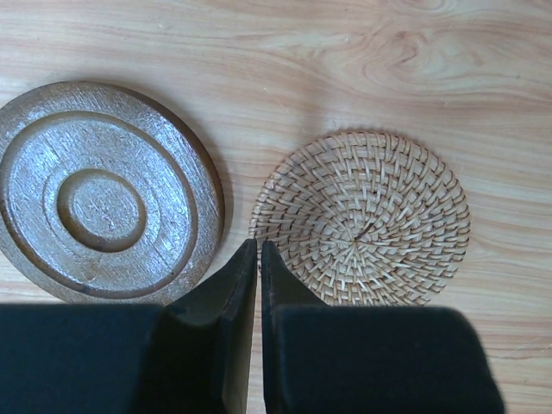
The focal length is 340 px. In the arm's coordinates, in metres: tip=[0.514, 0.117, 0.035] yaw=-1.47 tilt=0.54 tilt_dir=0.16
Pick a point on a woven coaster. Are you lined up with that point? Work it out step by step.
Woven coaster: at (363, 211)
Spot straight below the gripper: (260, 242)
Gap right in the image ≈ 0.046 m
Gap up in the image ≈ 0.016 m
Image right, in the arm's axes = (cos(yaw), sin(yaw)) = (cos(-1.47), sin(-1.47)) = (0.101, -0.995)
Image up, in the arm's axes = (-sin(yaw), cos(yaw)) = (0.995, 0.101)
Move = gap right × image right + gap up × image up = 0.046 × (0.101, -0.995) + 0.016 × (0.995, 0.101) = (0.021, -0.044) m
Goal = tip + move = (0.514, 0.117) + (0.021, -0.044) = (0.535, 0.073) m
Distance to move = √(0.021² + (-0.044)²) = 0.049 m
Lined up (within 0.02 m)? 0.049 ≥ 0.02, so no
